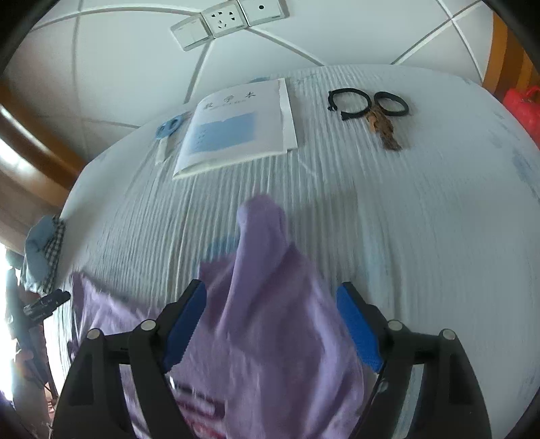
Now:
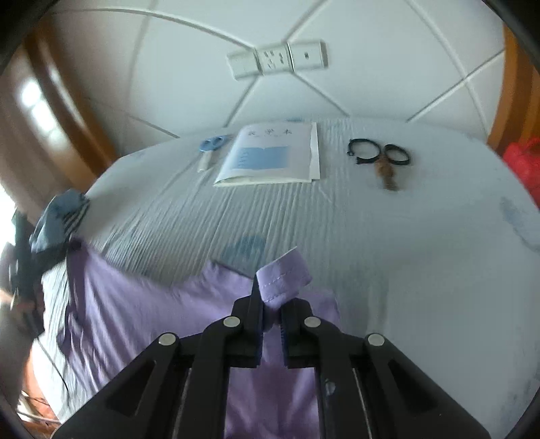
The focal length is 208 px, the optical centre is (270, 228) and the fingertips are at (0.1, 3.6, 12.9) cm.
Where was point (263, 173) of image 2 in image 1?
[227, 152]
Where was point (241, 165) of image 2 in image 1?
[199, 148]
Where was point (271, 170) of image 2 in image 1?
[235, 146]
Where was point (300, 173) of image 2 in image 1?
[272, 143]
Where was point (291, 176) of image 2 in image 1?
[261, 149]
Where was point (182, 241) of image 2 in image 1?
[150, 253]
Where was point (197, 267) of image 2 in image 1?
[171, 283]
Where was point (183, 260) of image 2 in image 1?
[155, 275]
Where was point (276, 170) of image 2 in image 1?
[241, 145]
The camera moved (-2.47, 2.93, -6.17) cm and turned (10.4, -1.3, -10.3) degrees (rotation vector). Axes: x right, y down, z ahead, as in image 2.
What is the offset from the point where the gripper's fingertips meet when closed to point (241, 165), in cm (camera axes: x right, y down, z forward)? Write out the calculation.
Match in image 1: (199, 148)
Lens distortion: too large to triangulate
Estimated depth: about 34.1 cm
Right of the camera: about -4.9 cm
Down from the camera: about -10.7 cm
From the fingertips = (right, down, depth) - fingertips = (-4.9, -10.7, 34.1) - (0.1, 3.6, 12.9) = (-5.0, -14.3, 21.2) cm
If I closed now, would that point be between the fingertips? no
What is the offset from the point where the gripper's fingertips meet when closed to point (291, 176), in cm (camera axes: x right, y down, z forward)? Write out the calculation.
Match in image 1: (261, 149)
Lens distortion: small
Without the rotation = (261, 149) rotated by (-10.4, 1.3, 10.3) degrees = (276, 190)
Shift in x = 276 - 291 = -15 px
Pixels from centre = 276 - 270 = 6 px
Depth = (focal length * move right - pixels from centre * move ahead) / shift = (208 * (-2.47) - 6 * (-6.17)) / (-15) = (-513.76 - (-37.02)) / (-15) = -476.74 / (-15) = 31.8 cm
Right of the camera: about 3.3 cm
Down from the camera: about -8.2 cm
From the fingertips = (right, down, depth) - fingertips = (3.3, -8.2, 31.8) - (0.1, 3.6, 12.9) = (3.2, -11.8, 18.9) cm
If I closed now, would that point be between the fingertips? no
